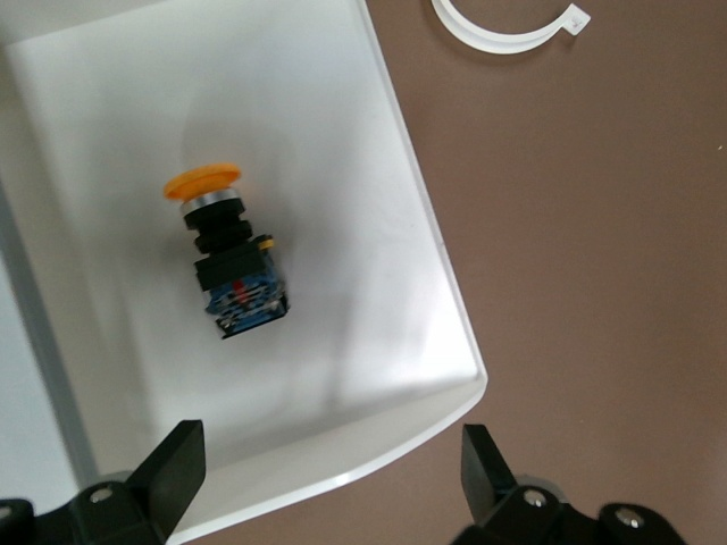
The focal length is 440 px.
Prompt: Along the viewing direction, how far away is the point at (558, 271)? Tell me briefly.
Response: Its depth is about 0.459 meters.

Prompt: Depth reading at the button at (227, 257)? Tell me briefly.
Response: Depth: 0.209 meters.

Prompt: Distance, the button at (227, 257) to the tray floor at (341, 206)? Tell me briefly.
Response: My estimate is 0.067 meters.

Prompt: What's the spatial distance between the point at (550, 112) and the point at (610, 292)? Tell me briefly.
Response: Around 0.199 meters, point to point.

